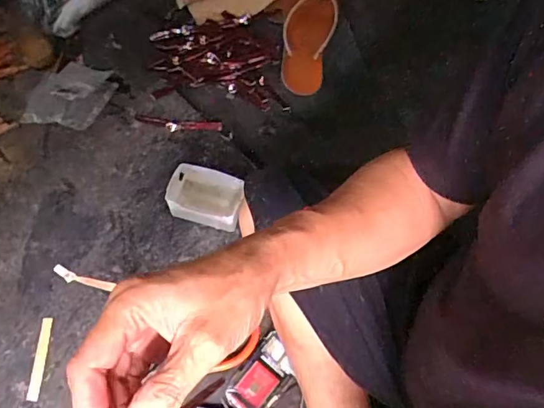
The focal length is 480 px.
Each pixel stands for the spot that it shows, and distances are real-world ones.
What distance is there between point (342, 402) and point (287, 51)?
59.0 centimetres

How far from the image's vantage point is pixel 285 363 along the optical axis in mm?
639

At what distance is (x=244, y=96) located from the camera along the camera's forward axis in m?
0.83

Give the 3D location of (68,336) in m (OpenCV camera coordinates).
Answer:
(-0.263, 0.171, 0.631)

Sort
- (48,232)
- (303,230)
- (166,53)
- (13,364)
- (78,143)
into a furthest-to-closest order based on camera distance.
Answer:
1. (166,53)
2. (78,143)
3. (48,232)
4. (13,364)
5. (303,230)

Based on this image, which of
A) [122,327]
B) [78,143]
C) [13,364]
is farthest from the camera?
[78,143]

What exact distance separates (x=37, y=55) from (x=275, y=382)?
2.317 feet

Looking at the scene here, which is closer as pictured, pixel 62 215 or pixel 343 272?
pixel 343 272

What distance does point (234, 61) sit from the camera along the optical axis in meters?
0.85

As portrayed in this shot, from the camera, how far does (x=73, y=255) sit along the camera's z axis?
67.7 cm

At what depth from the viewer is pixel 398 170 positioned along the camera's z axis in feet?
1.38

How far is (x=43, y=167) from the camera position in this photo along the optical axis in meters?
0.72

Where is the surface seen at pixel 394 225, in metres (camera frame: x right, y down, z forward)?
(0.104, 0.018, 0.404)

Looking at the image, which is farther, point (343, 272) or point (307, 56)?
point (307, 56)

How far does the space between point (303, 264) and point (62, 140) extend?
57.3 cm

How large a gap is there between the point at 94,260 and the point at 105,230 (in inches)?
1.77

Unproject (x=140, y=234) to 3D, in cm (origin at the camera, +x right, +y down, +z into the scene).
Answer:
(-18.7, 4.4, 69.3)

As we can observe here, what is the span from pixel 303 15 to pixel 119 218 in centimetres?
48.5

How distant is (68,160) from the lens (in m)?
0.73

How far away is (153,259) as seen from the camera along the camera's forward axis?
2.234 feet

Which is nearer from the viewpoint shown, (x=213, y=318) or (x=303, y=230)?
(x=213, y=318)

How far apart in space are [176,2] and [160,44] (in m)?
0.11

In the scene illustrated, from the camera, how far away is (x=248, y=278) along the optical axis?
0.933ft
